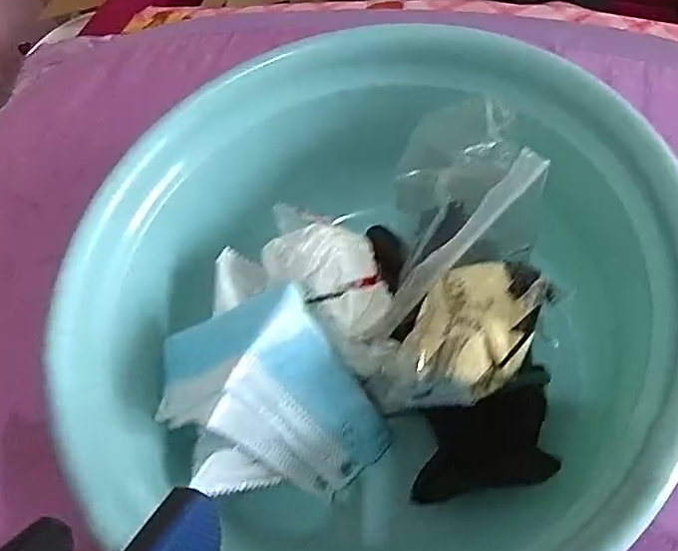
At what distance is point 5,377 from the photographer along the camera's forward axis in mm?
355

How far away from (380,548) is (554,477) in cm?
8.4

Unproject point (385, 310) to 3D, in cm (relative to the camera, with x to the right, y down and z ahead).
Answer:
(1.9, 1.5, 25.6)

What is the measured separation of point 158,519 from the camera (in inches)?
3.96

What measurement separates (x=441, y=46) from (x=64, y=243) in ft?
0.91

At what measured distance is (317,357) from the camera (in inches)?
9.46

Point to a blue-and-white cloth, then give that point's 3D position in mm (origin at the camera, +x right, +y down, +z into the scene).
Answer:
(275, 400), at (-26, 49, 239)

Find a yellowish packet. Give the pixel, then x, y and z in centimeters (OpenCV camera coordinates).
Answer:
(467, 332), at (4.5, 2.0, 21.3)

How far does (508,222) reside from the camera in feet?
0.76

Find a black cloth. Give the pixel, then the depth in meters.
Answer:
(487, 452), 0.232 meters

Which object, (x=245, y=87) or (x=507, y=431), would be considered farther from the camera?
(x=245, y=87)

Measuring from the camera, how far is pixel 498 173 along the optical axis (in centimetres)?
23.4

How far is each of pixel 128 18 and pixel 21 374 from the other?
719mm

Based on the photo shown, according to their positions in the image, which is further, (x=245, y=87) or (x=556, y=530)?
(x=245, y=87)

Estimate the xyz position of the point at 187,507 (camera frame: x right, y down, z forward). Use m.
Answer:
(-0.029, 0.041, 0.105)

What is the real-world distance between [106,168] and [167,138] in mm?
155

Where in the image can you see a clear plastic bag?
[467,182]

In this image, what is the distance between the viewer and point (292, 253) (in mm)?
263

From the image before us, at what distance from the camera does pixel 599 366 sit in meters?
0.25

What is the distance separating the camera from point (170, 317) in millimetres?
304

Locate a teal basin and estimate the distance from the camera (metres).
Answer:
(136, 222), 0.284 metres

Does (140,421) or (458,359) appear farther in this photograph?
(140,421)
